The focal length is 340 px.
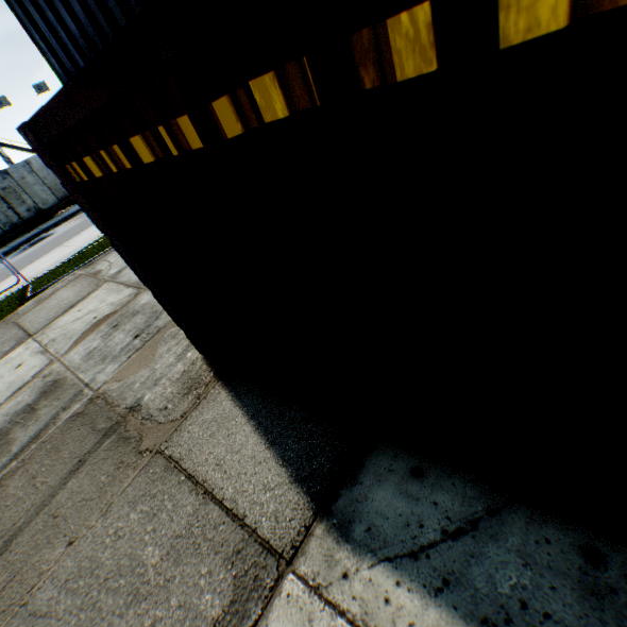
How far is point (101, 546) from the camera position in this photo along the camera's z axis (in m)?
3.03

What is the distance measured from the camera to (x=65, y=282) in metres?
9.65

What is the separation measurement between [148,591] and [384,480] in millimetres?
1999

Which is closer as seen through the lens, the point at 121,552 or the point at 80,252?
the point at 121,552

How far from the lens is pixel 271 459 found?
3.09 metres

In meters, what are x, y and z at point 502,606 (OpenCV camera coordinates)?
(1.03, 1.61, 1.94)

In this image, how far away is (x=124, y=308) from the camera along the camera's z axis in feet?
22.1

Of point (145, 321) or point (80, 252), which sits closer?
point (145, 321)

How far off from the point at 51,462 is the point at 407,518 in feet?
13.8

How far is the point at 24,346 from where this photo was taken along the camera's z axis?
711 cm

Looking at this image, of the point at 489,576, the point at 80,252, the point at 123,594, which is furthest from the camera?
the point at 80,252

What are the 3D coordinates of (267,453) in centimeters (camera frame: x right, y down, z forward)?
(-43, 129, 316)

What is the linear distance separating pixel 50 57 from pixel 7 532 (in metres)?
5.40

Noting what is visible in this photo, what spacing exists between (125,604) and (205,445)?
127 cm

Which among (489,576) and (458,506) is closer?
(489,576)

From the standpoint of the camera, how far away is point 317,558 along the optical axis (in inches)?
94.7

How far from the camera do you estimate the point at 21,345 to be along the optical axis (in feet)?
23.7

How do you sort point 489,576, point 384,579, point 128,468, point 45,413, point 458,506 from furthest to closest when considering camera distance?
point 45,413
point 128,468
point 458,506
point 384,579
point 489,576

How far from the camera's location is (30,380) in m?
5.87

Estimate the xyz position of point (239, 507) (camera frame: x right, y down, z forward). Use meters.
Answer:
(-0.62, 1.62, 2.87)

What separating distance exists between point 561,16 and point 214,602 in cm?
341

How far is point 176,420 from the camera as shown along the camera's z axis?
388 centimetres

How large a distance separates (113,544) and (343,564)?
2.13m
